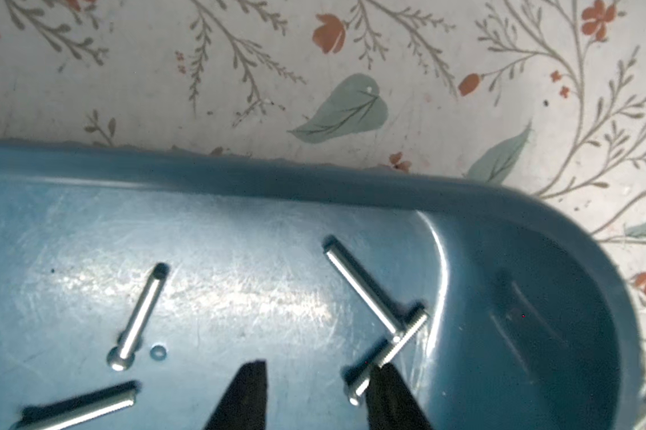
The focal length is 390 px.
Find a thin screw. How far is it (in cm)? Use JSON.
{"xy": [118, 360], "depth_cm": 13.8}
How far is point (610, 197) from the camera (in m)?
0.155
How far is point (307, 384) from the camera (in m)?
0.153
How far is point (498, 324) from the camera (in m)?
0.132
